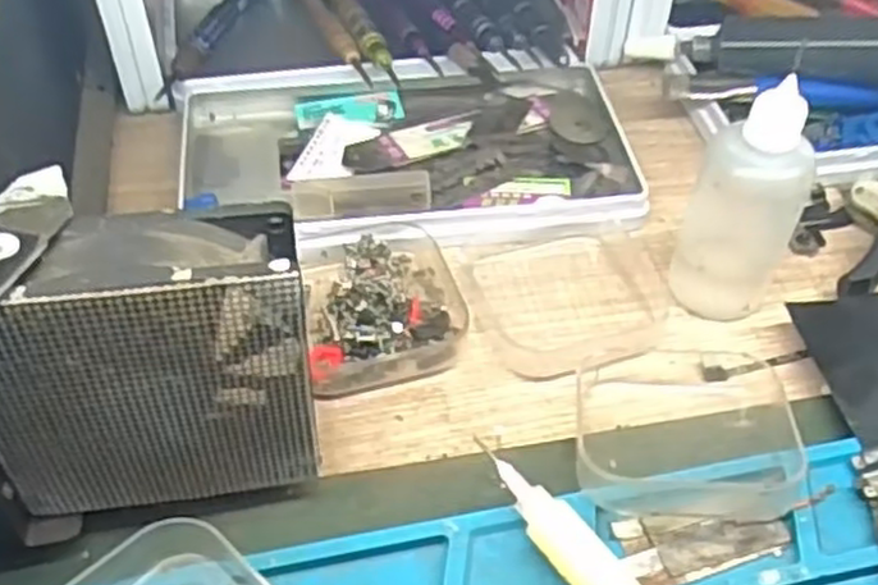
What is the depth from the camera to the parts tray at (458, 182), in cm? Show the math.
Opposite edges: (180, 185), (635, 153)
True size across the view ≈ 18.2 cm
Size in the image = sqrt((635 - 180)^2 + (185 - 153)^2) = 456 px
Focal length ≈ 890 px
Distance = focal length * true size / size in the image = 890 * 18.2 / 456 = 35.5 cm
